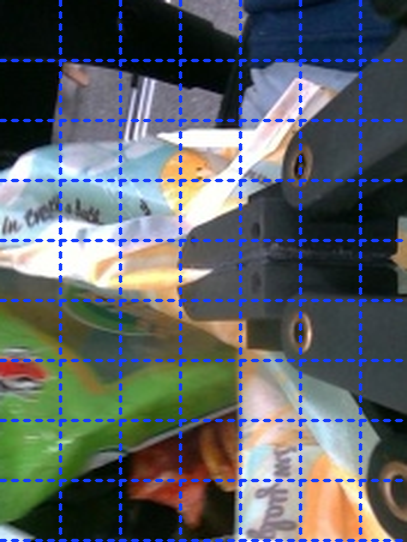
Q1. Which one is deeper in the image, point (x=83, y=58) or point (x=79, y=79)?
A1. point (x=79, y=79)

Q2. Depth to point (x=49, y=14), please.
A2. 39.1 centimetres

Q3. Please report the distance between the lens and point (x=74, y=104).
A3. 154.4 centimetres

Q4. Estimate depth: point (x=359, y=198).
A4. 7.2 centimetres

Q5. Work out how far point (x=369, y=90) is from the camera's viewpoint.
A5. 6.2 centimetres

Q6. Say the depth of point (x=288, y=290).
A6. 8.0 centimetres

